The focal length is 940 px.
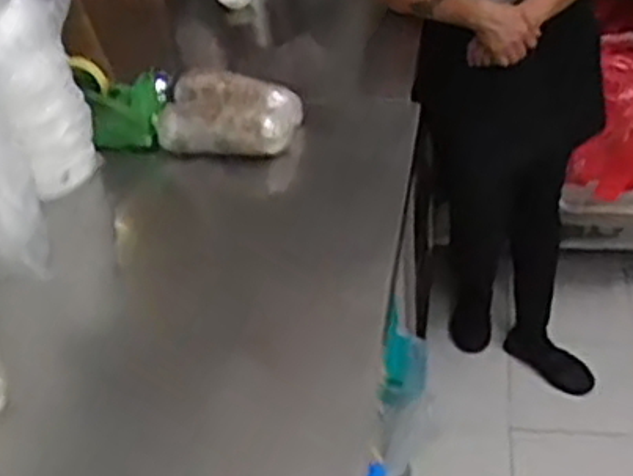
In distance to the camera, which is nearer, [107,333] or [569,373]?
[107,333]

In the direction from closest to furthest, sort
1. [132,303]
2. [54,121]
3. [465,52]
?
[54,121], [132,303], [465,52]

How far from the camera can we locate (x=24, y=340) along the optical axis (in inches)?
51.22

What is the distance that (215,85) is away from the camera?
4.336 ft

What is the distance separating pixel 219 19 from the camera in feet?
6.040

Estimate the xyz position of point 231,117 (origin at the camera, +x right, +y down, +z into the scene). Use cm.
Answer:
(-11.3, -16.1, 125.1)

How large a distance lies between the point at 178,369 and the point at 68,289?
0.197m

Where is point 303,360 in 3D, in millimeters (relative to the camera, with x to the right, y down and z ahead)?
(-18, 177, 1355)

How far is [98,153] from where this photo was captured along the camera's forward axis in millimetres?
1293

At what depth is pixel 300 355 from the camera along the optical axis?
135.4cm

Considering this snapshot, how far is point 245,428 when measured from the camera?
139.6cm

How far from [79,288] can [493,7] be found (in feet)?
2.821

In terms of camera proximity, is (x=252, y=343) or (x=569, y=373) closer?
(x=252, y=343)

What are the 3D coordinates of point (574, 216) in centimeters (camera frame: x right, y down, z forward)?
(58.7, -5.0, 215.6)

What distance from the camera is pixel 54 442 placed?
1.364 metres

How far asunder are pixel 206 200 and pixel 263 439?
370 millimetres

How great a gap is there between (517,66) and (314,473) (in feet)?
2.678

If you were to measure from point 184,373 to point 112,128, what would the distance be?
0.364m

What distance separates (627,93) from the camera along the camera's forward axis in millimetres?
2007

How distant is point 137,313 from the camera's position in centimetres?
131.3

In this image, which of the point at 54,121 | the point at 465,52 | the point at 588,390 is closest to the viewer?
the point at 54,121

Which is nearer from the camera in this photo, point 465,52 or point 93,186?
point 93,186

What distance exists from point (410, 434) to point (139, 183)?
611 mm
